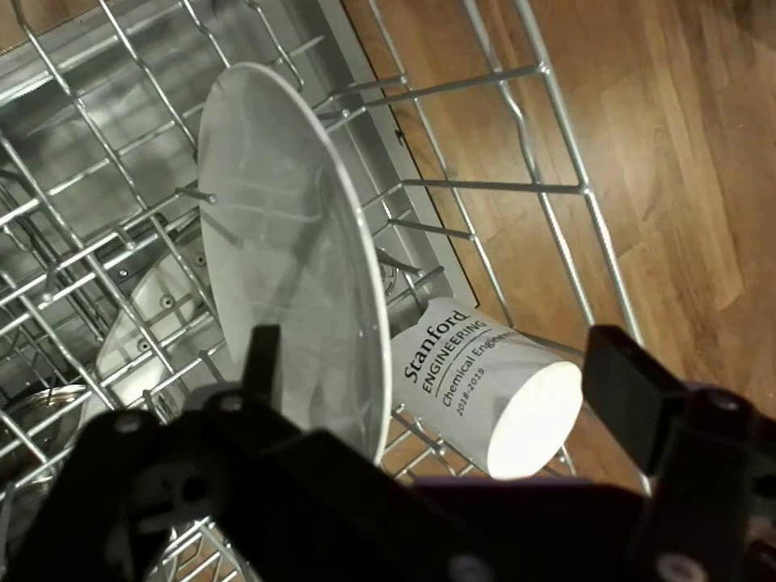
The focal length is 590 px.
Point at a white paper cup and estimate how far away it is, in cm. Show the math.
Position in the image: (477, 388)
Edge pixels: (408, 327), (564, 443)
Size in pixels = √((564 - 408)² + (443 - 327)²) = 194 px
Real size ≈ 11.3 cm
Distance = focal length × real size / size in pixels = 590 × 11.3 / 194 = 34.4 cm
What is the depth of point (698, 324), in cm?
139.2
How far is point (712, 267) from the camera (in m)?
1.371
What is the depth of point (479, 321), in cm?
36.6
